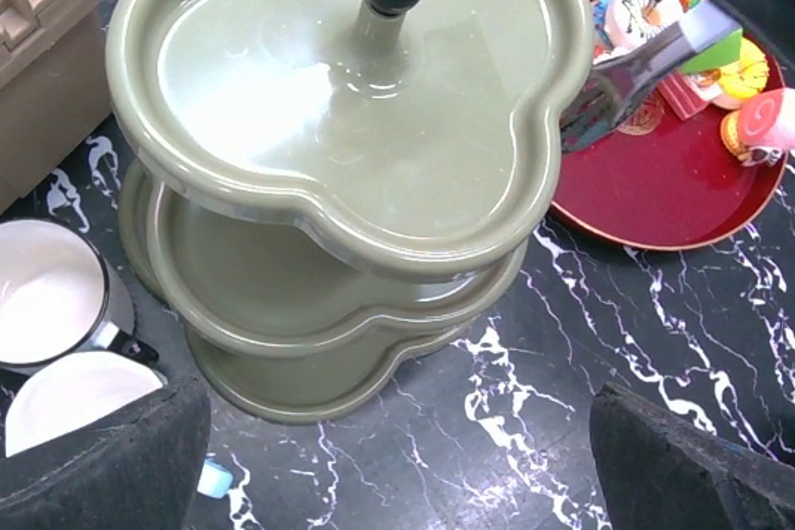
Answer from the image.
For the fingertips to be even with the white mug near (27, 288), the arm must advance 7 inches.
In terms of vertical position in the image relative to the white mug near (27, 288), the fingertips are further down.
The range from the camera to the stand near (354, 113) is 10 inches.
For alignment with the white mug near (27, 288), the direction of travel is left.
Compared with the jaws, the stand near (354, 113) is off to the left.
